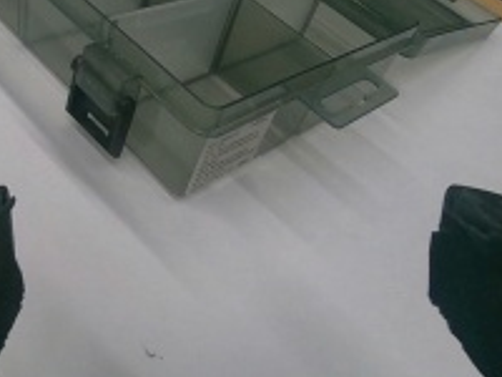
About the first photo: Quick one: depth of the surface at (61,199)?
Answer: 0.167 m
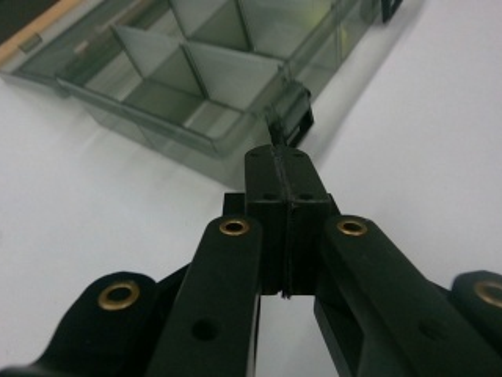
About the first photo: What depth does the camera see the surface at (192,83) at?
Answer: 0.227 m
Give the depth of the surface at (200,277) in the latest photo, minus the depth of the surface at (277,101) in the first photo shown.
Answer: -0.116 m
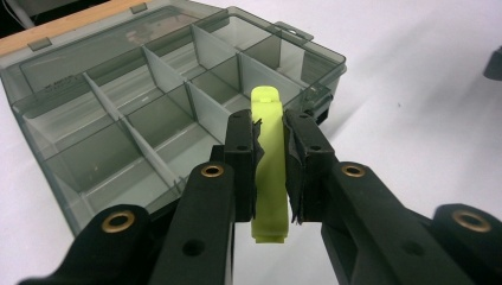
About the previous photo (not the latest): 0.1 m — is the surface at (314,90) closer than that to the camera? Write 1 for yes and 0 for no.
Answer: 0
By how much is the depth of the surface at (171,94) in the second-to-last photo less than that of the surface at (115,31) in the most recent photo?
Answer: 0.113 m
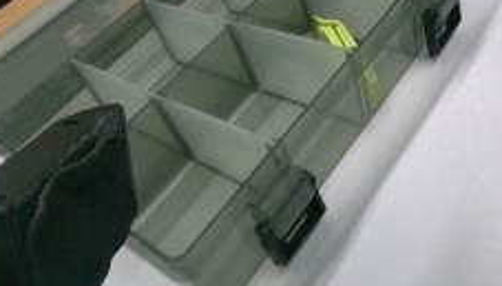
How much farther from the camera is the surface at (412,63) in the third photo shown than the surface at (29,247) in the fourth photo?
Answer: 0.183 m
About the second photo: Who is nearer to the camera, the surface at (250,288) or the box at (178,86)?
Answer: the surface at (250,288)
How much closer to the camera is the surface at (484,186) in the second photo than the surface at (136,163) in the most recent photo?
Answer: 0.061 m
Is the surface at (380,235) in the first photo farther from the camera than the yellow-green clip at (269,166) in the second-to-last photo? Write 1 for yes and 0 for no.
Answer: 1
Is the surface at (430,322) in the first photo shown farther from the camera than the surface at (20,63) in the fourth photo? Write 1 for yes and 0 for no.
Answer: 0
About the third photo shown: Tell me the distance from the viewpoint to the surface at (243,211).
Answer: 0.084 m
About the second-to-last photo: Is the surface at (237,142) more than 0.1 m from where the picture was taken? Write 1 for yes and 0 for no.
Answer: 0
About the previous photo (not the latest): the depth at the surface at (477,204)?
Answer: 0.159 m
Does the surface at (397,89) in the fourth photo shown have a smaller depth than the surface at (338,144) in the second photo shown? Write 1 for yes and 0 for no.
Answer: 0
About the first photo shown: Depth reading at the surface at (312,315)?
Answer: 0.173 m
